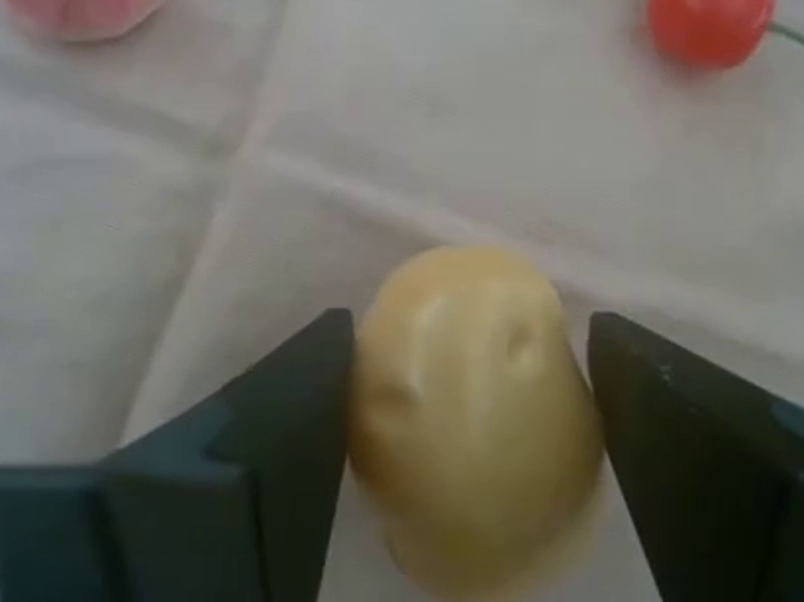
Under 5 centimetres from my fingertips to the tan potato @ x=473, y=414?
yes
